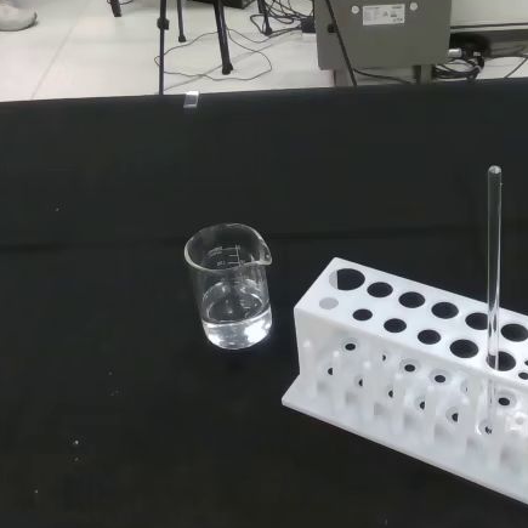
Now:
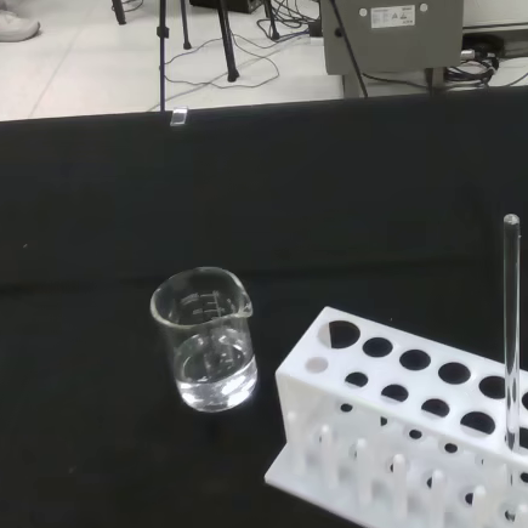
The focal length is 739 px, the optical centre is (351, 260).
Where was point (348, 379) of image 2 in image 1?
[356, 314]
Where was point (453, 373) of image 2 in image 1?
[444, 310]
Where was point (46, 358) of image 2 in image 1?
[84, 305]
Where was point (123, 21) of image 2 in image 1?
[118, 13]
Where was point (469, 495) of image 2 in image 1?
[455, 414]
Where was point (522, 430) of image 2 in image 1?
[500, 353]
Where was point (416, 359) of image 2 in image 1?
[413, 299]
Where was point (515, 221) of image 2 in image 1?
[497, 171]
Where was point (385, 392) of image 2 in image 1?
[386, 324]
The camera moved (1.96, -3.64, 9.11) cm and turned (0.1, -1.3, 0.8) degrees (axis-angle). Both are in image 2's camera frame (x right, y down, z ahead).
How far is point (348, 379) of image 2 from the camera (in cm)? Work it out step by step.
Match in image 1: (356, 314)
Lens distortion: small
Without the rotation = (356, 314) rotated by (-0.1, 1.3, -0.8) degrees = (374, 315)
Parallax in y = 315 - 379 = -64 px
Pixels from centre = 315 - 260 = 55 px
Depth = (focal length * move down - pixels from centre * move ahead) / parallax = (739 * (-3.64) - 55 * 9.11) / (-64) = (-2689.96 - 501.05) / (-64) = -3191.01 / (-64) = 49.9 cm
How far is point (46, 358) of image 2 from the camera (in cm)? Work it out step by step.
Match in image 1: (84, 305)
Lens distortion: small
Without the rotation = (84, 305) rotated by (-0.1, 1.3, -0.8) degrees = (103, 310)
Parallax in x = 103 - 46 = 57 px
Pixels from centre = 103 - 351 = -248 px
Depth = (focal length * move right - pixels from centre * move ahead) / parallax = (739 * 1.96 - (-248) * 9.11) / 57 = (1448.44 - (-2259.28)) / 57 = 3707.72 / 57 = 65.0 cm
